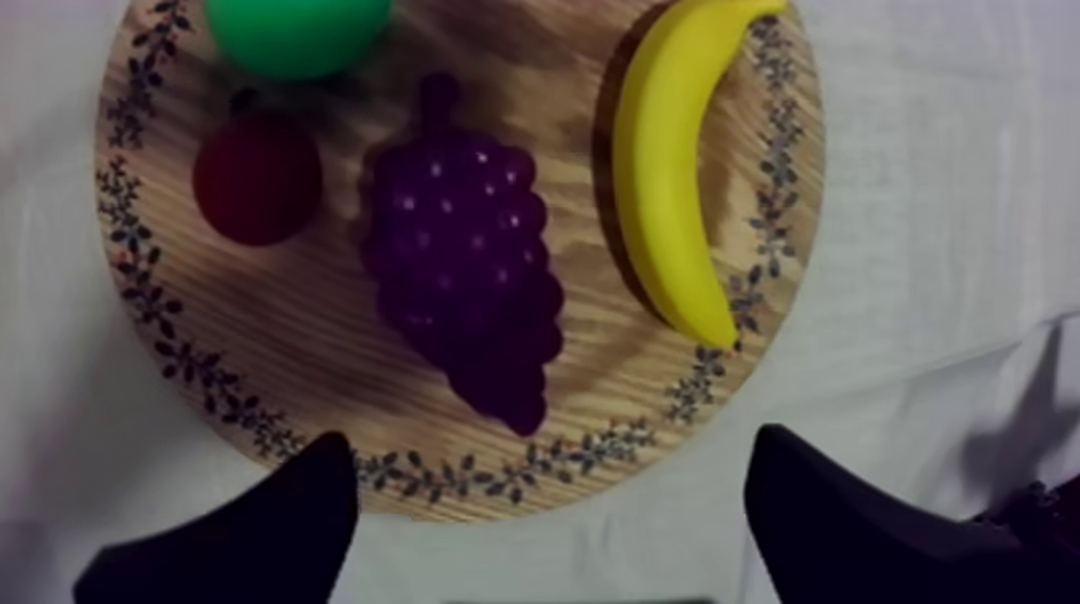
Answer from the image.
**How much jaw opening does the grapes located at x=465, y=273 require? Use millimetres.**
62

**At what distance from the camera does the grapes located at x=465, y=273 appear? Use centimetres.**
20.7

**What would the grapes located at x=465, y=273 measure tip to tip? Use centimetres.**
12.8

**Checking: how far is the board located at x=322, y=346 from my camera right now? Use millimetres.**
256

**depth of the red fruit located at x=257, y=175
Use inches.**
7.6

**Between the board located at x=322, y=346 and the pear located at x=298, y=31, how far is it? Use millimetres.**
134

